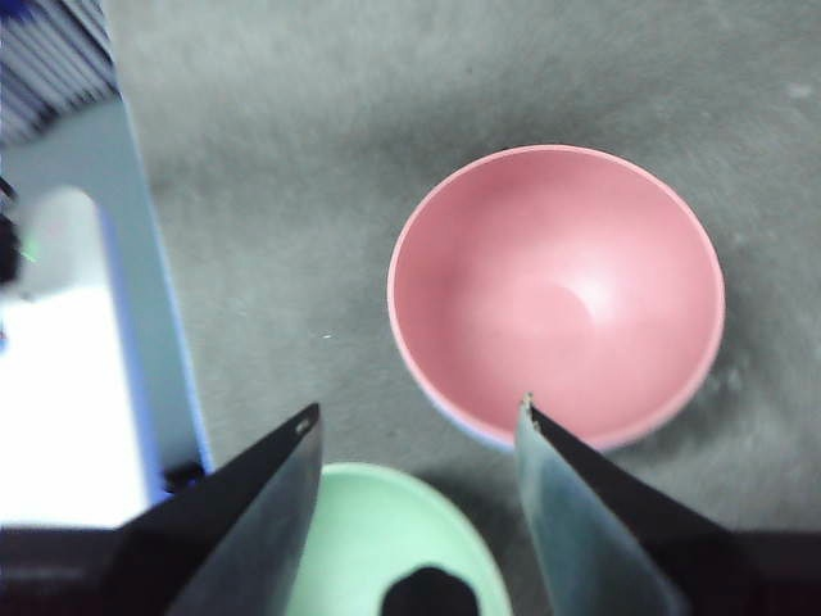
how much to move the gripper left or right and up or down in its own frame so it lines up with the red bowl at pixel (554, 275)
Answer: 8.0cm to the right, 3.4cm down
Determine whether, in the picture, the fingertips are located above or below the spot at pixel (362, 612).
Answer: above
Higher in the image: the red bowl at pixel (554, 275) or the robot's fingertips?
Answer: the red bowl at pixel (554, 275)
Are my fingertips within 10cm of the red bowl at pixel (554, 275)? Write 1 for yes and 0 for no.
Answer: 0
